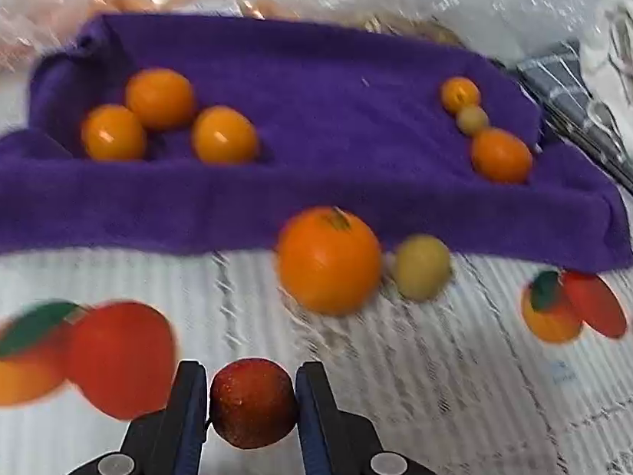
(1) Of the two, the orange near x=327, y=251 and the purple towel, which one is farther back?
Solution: The purple towel.
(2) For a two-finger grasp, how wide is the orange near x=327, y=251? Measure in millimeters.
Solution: 41 mm.
